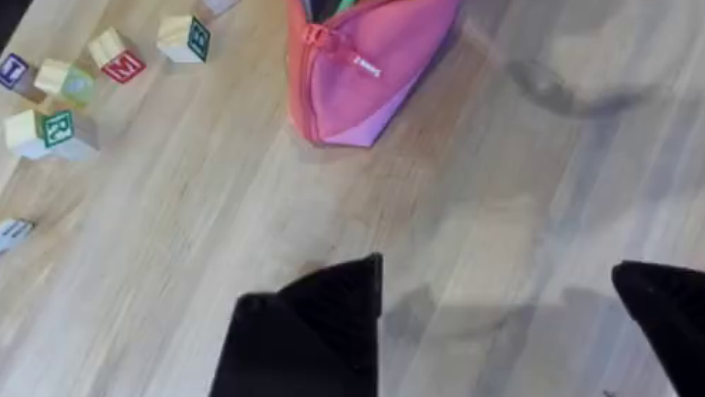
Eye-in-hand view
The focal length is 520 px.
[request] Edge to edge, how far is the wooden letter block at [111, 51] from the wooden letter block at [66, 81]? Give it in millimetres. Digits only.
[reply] 19
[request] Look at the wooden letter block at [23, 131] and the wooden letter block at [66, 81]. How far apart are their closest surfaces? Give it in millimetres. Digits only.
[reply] 20
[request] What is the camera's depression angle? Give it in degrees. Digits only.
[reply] 67
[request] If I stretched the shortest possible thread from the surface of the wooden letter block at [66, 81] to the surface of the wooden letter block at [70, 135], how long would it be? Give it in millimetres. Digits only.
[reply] 20
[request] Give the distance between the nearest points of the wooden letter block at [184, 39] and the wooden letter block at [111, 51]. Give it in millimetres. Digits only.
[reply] 29
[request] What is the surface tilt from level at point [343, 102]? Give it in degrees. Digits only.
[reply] 62
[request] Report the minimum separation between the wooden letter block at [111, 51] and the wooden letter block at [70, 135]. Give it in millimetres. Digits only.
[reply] 43
